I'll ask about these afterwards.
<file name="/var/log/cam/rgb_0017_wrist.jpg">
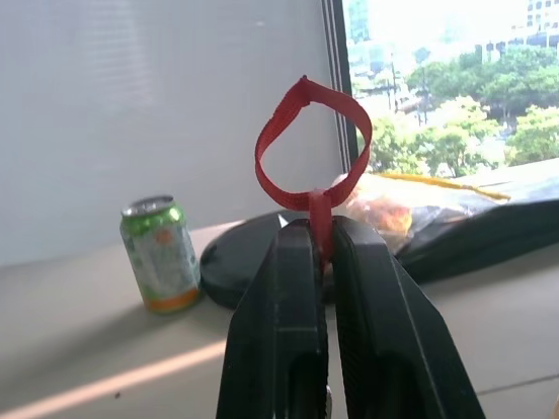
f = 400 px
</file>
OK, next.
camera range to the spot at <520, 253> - 15.2 inches.
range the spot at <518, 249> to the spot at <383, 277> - 15.0 inches.
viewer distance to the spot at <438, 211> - 15.3 inches.
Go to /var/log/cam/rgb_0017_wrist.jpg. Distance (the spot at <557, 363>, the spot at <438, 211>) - 6.6 inches.
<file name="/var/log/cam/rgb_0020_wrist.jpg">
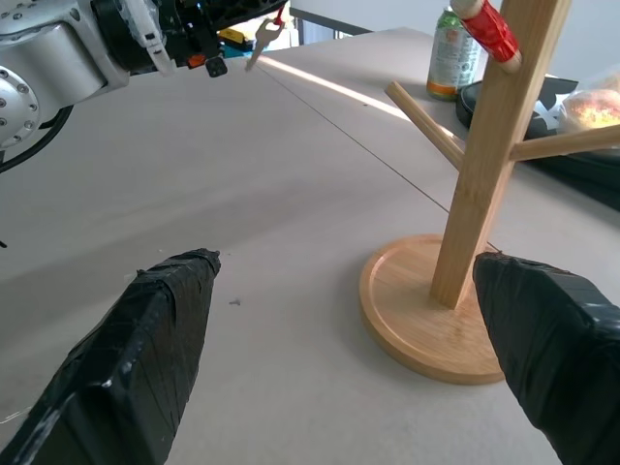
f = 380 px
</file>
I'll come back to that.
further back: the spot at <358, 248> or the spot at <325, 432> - The spot at <358, 248>.
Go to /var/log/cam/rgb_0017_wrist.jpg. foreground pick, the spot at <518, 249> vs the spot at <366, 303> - The spot at <366, 303>.
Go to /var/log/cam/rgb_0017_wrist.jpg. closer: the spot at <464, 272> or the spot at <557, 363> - The spot at <557, 363>.
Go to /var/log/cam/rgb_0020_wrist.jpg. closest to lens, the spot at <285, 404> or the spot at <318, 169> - The spot at <285, 404>.
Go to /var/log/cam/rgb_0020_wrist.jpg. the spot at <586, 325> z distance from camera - 2.4 inches.
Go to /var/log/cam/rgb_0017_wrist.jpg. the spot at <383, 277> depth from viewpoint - 2.7 inches.
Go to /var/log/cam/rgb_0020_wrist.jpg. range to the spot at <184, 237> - 12.9 inches.
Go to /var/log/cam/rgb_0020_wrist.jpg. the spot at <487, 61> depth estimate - 6.3 inches.
